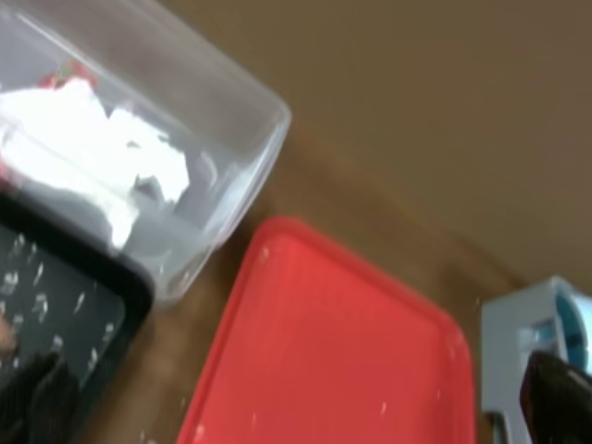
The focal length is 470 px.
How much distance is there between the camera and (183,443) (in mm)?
336

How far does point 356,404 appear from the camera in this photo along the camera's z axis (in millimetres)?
436

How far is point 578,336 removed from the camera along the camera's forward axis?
51.8 cm

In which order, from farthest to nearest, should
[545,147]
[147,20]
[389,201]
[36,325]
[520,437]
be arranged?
[389,201] > [545,147] > [520,437] > [147,20] > [36,325]

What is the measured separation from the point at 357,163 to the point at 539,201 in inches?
9.53

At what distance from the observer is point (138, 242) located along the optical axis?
38.7 centimetres

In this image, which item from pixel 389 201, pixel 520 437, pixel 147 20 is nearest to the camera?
pixel 147 20

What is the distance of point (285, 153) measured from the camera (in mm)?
562

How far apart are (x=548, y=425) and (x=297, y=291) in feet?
1.250

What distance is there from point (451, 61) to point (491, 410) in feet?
1.284

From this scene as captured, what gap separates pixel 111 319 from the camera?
35.1 centimetres

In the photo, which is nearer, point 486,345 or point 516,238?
point 486,345

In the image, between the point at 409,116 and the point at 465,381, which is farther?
the point at 409,116

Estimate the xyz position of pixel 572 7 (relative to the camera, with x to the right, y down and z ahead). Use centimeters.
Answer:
(27.0, -20.9, 44.6)

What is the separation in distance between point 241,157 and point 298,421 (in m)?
0.261

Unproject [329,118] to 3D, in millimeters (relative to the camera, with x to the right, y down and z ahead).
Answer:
(43, -135, 607)

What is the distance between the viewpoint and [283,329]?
0.432 m

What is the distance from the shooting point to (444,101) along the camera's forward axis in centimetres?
54.8

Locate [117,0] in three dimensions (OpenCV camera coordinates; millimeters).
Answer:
(-156, -194, 403)

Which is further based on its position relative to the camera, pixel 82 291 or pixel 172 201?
pixel 172 201

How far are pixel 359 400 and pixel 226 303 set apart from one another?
15.5 cm

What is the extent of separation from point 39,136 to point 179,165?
0.398ft

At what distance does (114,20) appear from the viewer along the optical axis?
41.7 centimetres
